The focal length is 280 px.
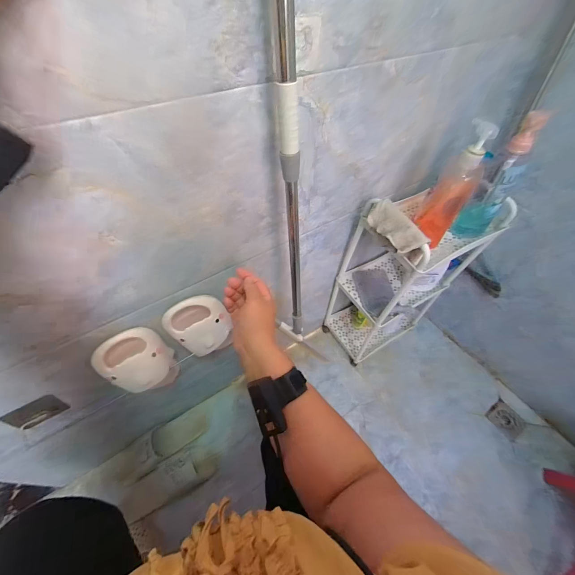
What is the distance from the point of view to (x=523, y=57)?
63.6 centimetres

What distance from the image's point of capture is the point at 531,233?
0.777 metres

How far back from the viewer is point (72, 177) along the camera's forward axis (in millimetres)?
309

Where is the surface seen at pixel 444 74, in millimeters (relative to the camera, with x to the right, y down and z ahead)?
(318, -433, 563)

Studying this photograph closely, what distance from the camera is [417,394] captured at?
3.176 ft

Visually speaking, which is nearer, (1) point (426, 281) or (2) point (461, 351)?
(1) point (426, 281)

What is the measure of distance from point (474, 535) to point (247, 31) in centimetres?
119.9

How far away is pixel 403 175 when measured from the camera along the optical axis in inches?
29.24

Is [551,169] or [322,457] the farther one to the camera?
[551,169]

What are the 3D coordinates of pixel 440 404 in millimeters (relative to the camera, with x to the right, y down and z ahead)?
(519, 396, 939)

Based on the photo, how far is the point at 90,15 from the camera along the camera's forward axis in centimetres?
24.1

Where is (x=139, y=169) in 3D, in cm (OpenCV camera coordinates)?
(-18.3, -14.5, 34.3)

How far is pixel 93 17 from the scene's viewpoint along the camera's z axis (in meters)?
0.243

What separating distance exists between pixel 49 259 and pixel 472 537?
3.790 ft

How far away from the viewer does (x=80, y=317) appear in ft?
1.443

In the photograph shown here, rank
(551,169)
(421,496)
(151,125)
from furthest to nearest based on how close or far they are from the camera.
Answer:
(421,496) > (551,169) > (151,125)

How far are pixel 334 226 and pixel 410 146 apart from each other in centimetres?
26.2

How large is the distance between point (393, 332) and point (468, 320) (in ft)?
0.889

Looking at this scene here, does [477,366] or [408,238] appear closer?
[408,238]

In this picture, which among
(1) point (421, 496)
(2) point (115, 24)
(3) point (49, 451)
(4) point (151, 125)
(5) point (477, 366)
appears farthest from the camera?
(5) point (477, 366)

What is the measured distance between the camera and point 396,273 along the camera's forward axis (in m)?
0.952

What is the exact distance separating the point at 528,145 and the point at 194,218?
0.639 meters

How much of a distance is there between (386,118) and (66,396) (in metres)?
0.860
